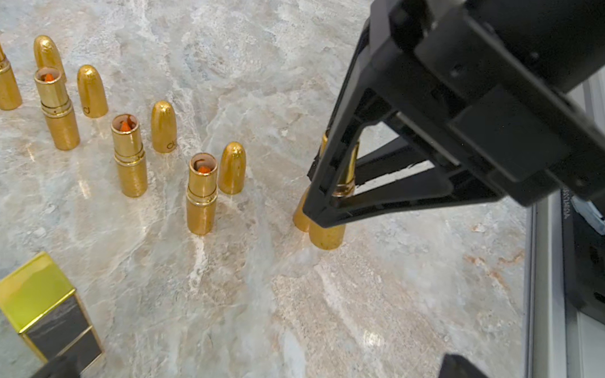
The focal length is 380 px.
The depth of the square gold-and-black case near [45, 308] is 13.6 centimetres.
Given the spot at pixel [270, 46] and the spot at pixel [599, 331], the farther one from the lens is the spot at pixel [270, 46].
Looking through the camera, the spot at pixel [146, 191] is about 26.2 centimetres away.
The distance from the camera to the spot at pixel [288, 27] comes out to 42.4 centimetres.
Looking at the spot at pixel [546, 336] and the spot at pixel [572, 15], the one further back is the spot at pixel [546, 336].
